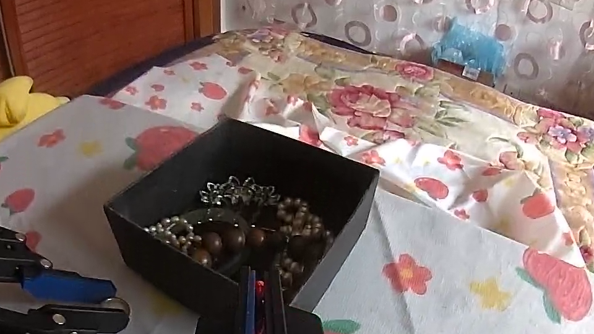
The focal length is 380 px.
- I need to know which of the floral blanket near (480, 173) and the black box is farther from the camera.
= floral blanket
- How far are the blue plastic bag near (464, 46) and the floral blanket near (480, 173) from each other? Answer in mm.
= 1224
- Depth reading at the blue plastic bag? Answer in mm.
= 1633
